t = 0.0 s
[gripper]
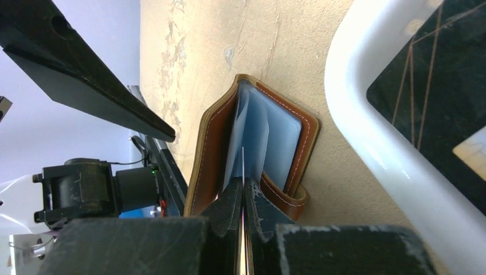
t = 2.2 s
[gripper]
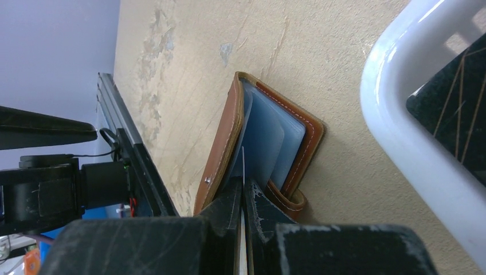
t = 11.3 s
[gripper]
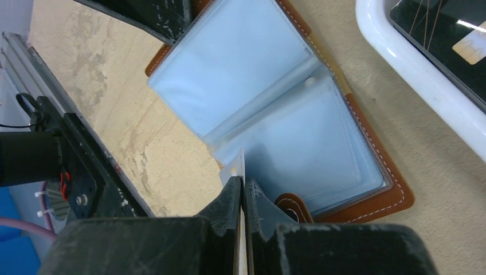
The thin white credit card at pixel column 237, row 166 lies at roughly 15.3 cm from the camera.
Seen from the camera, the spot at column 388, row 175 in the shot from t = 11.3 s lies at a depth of 11.4 cm.
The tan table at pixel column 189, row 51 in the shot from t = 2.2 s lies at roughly 23.4 cm from the camera.
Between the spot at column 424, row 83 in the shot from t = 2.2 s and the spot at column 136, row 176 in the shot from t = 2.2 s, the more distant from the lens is the spot at column 136, row 176 in the shot from t = 2.2 s.
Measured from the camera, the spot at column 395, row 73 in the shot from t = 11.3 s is 12.0 cm away.
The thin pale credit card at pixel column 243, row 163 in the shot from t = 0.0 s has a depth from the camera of 14.2 cm.
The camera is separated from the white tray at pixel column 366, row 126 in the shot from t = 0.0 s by 6.4 cm.
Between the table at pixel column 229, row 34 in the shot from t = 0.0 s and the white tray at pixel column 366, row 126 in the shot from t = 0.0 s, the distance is 15.8 cm.
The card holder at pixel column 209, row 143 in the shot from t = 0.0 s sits 12.8 cm from the camera.
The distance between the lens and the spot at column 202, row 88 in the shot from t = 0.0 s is 24.7 cm.
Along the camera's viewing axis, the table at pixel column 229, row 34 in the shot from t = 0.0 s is 19.3 cm out.
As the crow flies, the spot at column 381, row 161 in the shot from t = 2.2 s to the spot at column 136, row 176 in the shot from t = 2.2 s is 31.5 cm.
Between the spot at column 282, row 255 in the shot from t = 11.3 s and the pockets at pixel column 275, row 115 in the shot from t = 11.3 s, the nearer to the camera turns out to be the spot at column 282, row 255 in the shot from t = 11.3 s.
